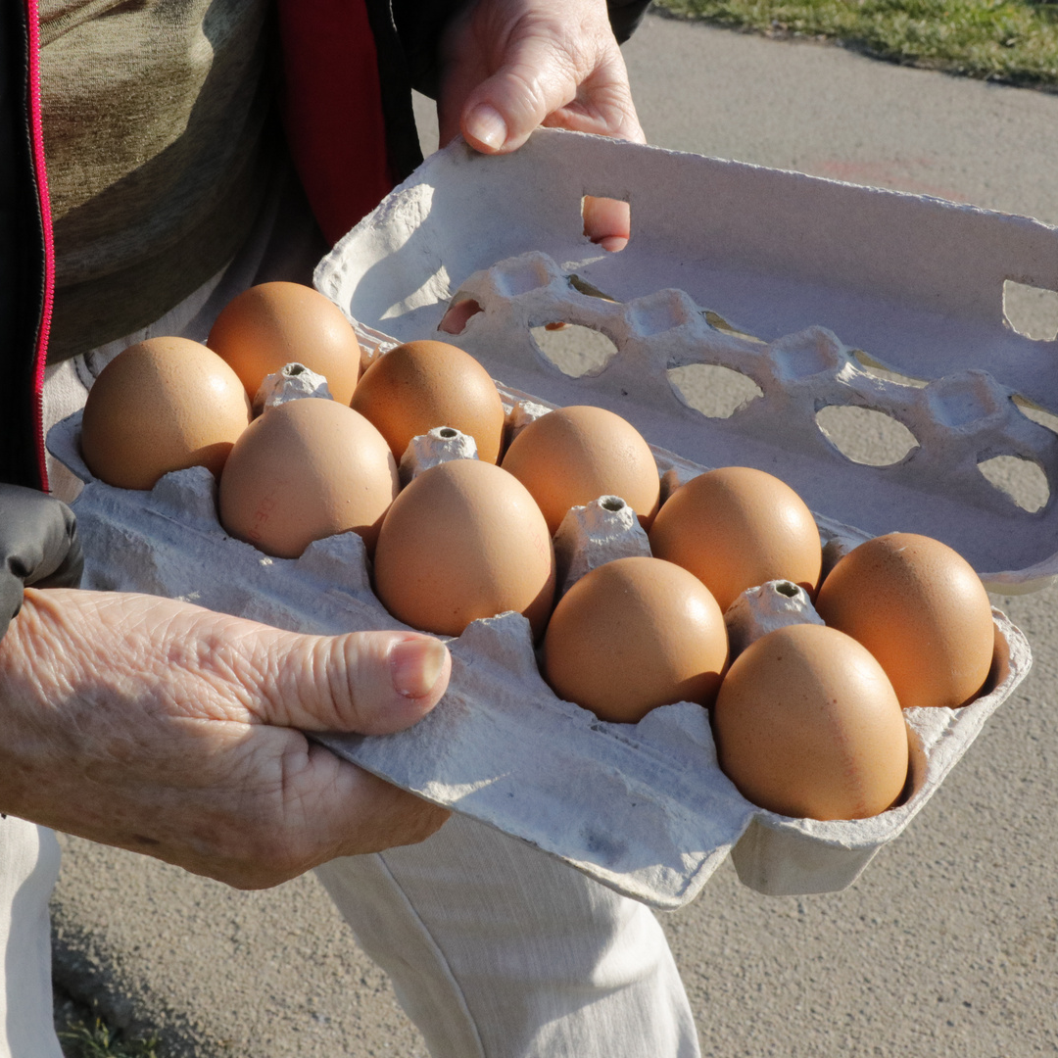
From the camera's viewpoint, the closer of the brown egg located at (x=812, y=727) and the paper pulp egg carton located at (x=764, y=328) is the brown egg.
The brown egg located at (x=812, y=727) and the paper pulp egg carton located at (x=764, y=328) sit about 19 centimetres from each other.
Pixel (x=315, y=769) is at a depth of 44 centimetres.
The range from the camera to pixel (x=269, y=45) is 58 centimetres.
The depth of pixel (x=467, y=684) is 45 centimetres.
